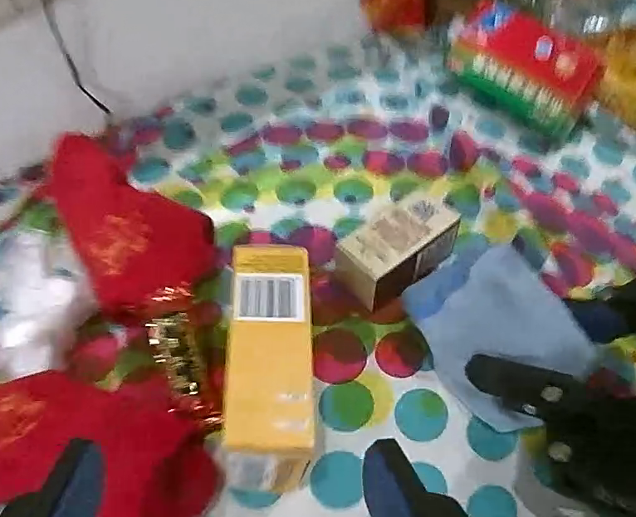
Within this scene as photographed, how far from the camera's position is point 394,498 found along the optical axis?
0.093m

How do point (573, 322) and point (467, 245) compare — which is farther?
point (467, 245)

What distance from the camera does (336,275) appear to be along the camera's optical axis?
260mm

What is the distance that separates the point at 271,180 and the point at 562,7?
330 millimetres

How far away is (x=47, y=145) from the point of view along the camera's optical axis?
32.6 centimetres

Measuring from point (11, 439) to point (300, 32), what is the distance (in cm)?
37.0

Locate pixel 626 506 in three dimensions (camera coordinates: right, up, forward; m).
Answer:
(0.098, -0.071, 0.121)

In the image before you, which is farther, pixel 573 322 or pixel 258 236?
pixel 258 236

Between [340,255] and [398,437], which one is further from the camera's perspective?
[340,255]

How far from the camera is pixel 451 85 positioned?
0.385 meters

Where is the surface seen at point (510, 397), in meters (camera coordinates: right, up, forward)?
(0.078, -0.053, 0.188)

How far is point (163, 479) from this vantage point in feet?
0.527

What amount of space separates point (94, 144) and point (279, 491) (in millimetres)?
187

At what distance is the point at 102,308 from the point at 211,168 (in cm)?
12.5

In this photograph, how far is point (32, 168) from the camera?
323 millimetres

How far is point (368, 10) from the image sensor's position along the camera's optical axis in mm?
424

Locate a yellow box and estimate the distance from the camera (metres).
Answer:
[271,358], 0.173 metres

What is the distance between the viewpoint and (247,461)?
0.158 meters
